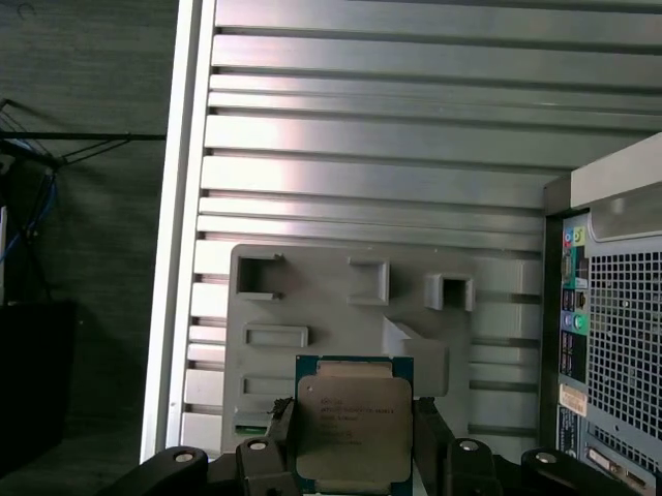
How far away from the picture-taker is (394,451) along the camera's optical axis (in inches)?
5.88

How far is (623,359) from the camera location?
0.271 metres

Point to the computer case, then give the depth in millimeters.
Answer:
(610, 310), 291 millimeters

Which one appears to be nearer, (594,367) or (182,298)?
(594,367)

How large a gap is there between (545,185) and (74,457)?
142.2 centimetres

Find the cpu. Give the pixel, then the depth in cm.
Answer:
[355,422], 15.1 cm

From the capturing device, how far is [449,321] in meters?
0.365

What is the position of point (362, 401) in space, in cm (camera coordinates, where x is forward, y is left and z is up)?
(15.2, -1.2, -5.5)

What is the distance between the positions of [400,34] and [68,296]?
1.243 metres

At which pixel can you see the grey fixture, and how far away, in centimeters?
(342, 310), 36.8 centimeters

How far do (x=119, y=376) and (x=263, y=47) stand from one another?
3.710 ft

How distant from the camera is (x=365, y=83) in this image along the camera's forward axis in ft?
1.264

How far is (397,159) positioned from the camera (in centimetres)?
38.1

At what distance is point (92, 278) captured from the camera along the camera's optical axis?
122.7cm

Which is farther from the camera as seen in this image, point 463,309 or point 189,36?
point 189,36

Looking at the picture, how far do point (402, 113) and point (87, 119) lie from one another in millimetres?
1247

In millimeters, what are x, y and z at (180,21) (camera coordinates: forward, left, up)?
(396, 145, 226)

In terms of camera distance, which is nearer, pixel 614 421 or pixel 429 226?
pixel 614 421

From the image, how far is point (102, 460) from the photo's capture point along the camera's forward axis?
46.87 inches

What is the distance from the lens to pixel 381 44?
0.387 meters
